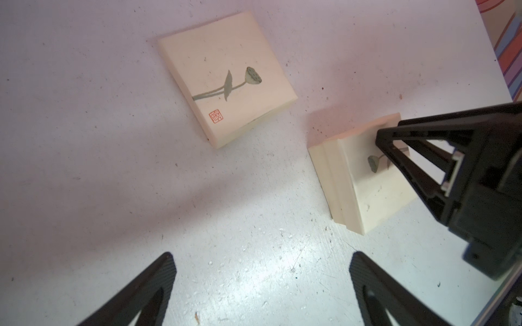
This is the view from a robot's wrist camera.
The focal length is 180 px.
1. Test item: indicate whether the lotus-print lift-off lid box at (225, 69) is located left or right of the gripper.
Left.
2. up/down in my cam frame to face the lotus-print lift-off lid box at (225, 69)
Up.
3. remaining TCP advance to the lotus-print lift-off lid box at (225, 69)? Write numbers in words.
Eleven centimetres.
